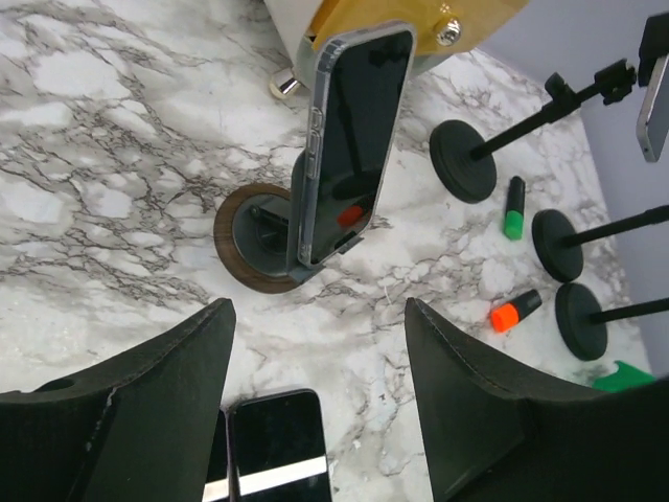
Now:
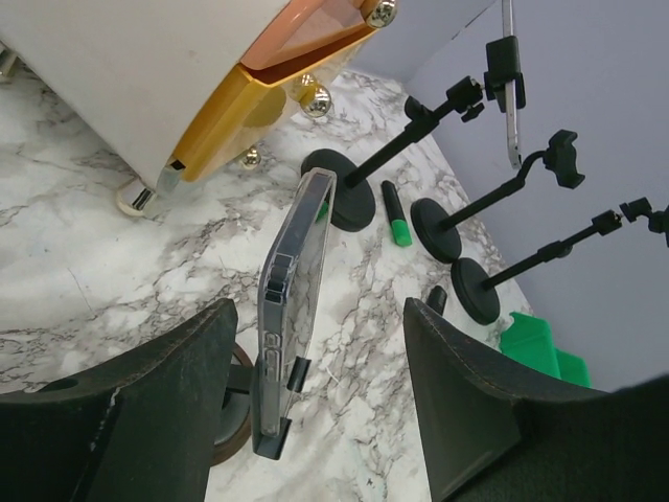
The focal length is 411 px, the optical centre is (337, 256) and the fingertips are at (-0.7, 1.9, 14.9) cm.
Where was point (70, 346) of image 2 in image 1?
[198, 156]
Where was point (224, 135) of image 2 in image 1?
[344, 15]
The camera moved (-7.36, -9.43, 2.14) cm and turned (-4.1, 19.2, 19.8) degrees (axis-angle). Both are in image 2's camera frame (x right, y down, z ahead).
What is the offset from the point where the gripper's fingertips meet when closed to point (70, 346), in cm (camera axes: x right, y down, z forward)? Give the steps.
In image 1: (198, 156)
Lens distortion: small
Without the rotation = (198, 156) rotated by (4.1, -19.2, -19.8) degrees = (-26, 193)
Shift in y = 193 - 346 = -153 px
Pixels from centre = 193 - 256 = -63 px
Depth = (focal length · move down - pixels from centre · move ahead) / shift = (411 · (-9.43) - (-63) · 2.14) / (-153) = (-3875.73 - (-134.82)) / (-153) = -3740.91 / (-153) = 24.5 cm
Right of the camera ≈ -16.2 cm
Down from the camera ≈ 5.4 cm
Offset = (right, down, depth) - fingertips = (-16.2, 5.4, 24.5) - (-0.7, 1.9, 14.9) = (-15.5, 3.5, 9.6) cm
Between the fingers? no
